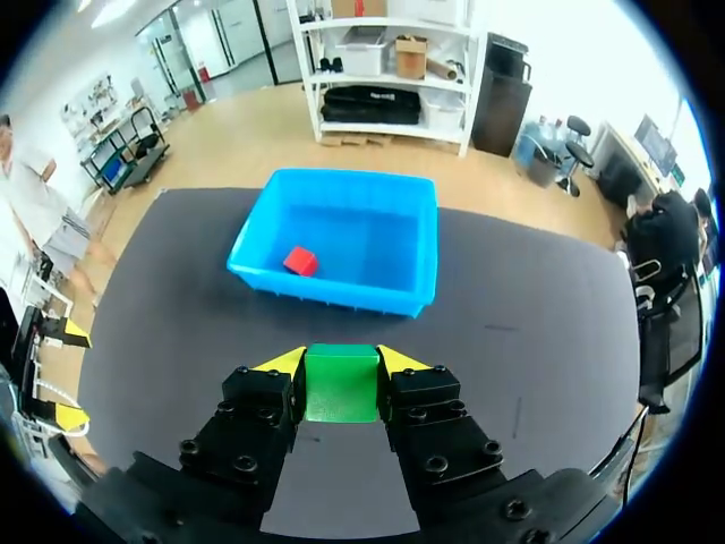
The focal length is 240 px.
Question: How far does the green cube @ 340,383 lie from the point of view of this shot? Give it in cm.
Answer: Close to 9.7cm.

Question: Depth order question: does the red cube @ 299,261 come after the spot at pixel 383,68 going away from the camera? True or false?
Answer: False

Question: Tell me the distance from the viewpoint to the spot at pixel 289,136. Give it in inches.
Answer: 69.5in or so.

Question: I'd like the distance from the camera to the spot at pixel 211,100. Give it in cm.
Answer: Roughly 279.1cm from the viewpoint.

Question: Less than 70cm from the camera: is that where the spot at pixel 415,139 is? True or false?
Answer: False

